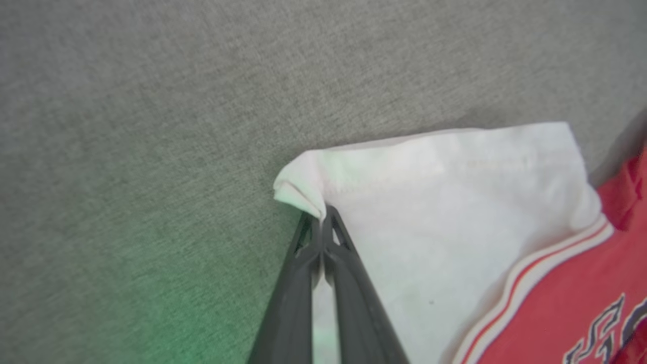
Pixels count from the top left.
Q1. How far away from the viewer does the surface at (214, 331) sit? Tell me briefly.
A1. Around 10.7 cm.

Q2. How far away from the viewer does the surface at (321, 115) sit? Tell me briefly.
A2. Around 12.0 cm.

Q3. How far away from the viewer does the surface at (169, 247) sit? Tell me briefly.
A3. Around 10.1 cm.

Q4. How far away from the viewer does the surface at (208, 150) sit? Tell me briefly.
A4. Around 10.6 cm.

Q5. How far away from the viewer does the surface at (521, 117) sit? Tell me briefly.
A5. Around 16.2 cm.

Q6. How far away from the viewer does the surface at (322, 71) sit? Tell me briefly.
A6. Around 12.1 cm.

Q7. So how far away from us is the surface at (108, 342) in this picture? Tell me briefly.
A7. I'd estimate 9.5 cm.

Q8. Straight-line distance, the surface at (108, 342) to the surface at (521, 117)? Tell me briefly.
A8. Close to 25.2 cm.

